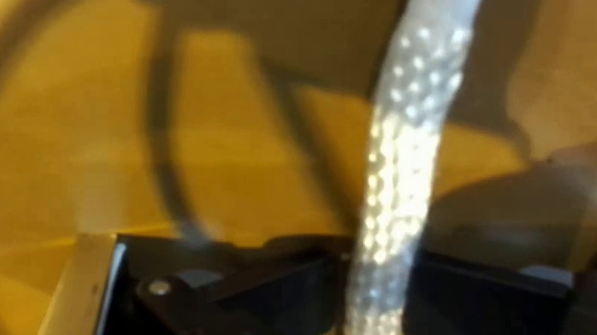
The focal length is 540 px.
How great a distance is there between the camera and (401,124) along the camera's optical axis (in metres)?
0.118

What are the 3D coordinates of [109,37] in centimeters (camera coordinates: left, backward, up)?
(4.1, -11.6, 2.9)

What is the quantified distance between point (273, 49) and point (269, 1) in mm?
10

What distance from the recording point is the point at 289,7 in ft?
0.376

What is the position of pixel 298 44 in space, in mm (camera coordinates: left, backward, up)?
(0, -117, 26)

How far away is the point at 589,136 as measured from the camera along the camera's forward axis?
0.414ft

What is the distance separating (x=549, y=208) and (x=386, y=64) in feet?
0.173

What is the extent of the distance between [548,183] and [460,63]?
1.45 inches

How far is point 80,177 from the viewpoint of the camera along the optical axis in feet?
0.418

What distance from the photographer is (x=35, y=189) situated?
128 mm

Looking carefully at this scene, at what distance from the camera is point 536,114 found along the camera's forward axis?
4.89 inches

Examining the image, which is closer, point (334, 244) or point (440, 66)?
point (440, 66)

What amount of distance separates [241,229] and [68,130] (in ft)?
0.155

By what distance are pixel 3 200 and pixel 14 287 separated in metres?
0.026

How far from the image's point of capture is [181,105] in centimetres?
12.2

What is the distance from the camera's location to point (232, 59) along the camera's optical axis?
118mm

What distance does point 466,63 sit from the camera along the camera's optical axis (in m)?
0.120

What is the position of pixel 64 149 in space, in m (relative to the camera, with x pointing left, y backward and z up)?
(0.056, -0.125, 0.004)

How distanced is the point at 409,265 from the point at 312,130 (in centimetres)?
3.8
